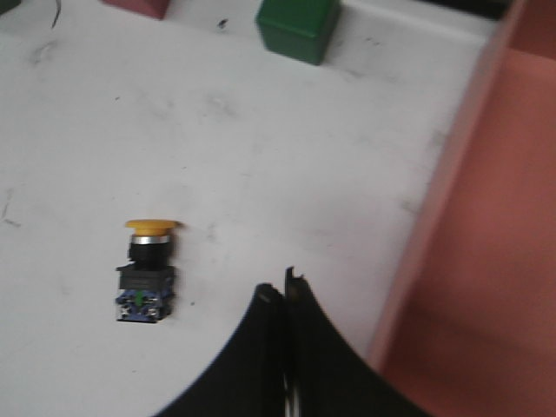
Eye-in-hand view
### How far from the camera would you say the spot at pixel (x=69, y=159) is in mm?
371 millimetres

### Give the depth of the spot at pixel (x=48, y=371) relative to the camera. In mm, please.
363 millimetres

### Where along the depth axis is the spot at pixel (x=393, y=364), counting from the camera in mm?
318 millimetres

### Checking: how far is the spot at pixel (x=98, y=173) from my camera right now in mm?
366 millimetres

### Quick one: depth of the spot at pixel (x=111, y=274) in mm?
361 millimetres

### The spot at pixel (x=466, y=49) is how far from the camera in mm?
326 millimetres

